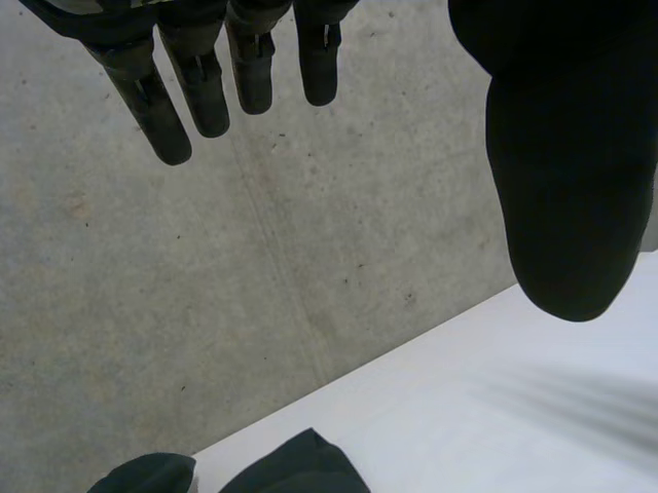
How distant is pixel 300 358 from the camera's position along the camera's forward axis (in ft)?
2.226

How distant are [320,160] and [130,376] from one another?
45.1 centimetres

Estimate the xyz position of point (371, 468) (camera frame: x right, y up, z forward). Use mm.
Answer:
(44, -232, 425)

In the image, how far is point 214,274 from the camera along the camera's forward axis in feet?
2.066

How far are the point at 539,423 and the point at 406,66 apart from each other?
0.649 m

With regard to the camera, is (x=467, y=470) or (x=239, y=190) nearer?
(x=467, y=470)

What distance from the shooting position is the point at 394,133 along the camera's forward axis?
2.493 feet

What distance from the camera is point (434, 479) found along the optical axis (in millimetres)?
379

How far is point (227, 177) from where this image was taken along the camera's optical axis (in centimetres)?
64.2

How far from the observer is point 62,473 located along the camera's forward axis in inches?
21.52

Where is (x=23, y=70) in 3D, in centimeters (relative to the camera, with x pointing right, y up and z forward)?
(-41.7, 24.4, 54.4)

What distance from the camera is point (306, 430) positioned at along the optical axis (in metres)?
0.467

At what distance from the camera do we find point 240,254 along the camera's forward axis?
646mm

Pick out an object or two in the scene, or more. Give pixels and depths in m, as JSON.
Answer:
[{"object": "garment", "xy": [293, 467], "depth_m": 0.418}]

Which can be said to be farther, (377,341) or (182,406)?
(377,341)

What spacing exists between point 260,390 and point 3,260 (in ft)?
1.325

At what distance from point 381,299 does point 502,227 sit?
323 mm

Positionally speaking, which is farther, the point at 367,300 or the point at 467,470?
the point at 367,300
